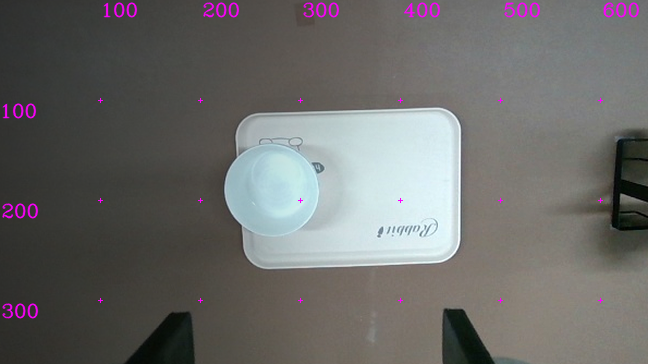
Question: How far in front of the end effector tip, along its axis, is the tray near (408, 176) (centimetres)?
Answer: around 42.5 cm

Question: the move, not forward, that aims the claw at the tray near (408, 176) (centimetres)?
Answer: 9.5 cm to the right and 0.1 cm up

